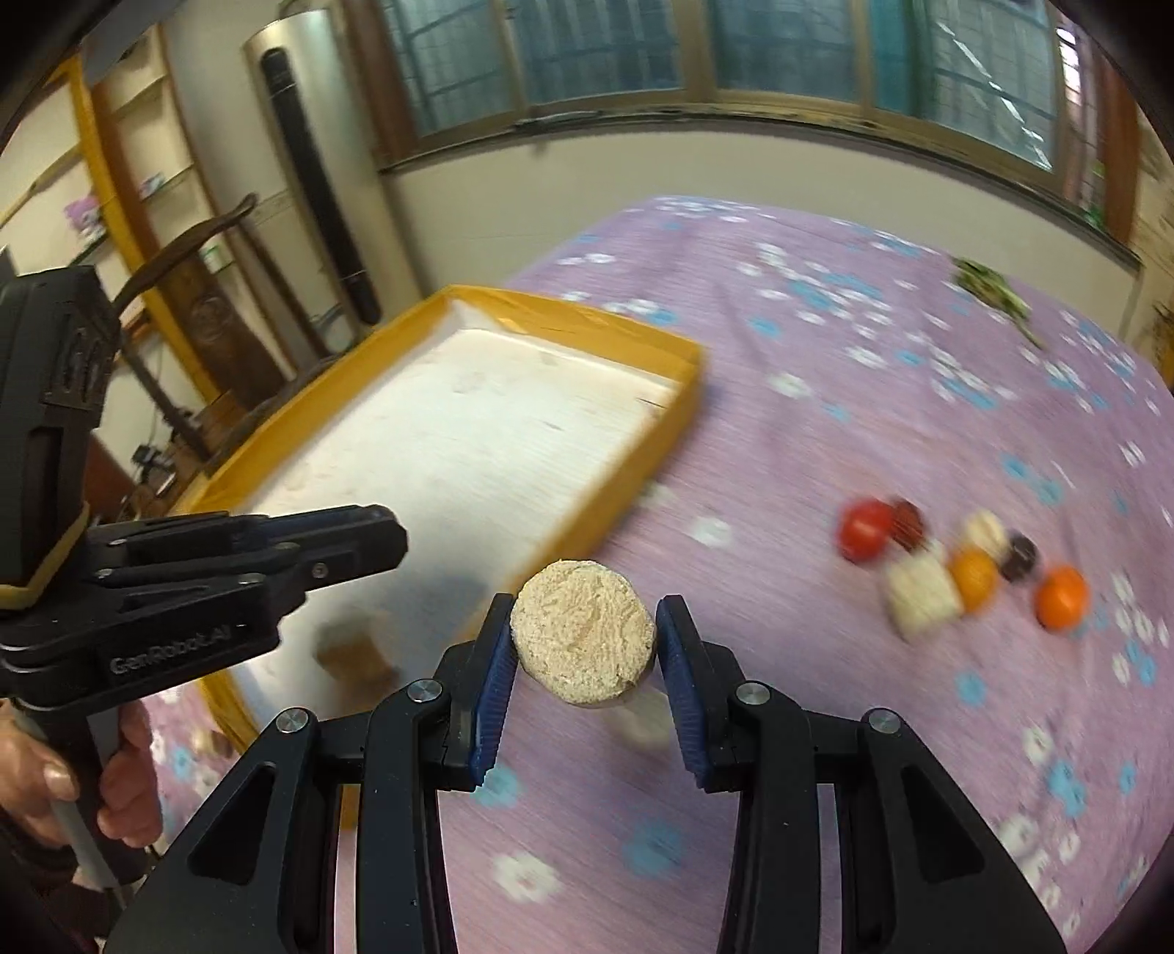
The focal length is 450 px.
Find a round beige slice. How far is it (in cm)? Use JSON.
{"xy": [585, 634], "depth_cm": 10.0}
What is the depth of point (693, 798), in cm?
13.7
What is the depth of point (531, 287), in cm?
41.3
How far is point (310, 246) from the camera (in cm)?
142.7
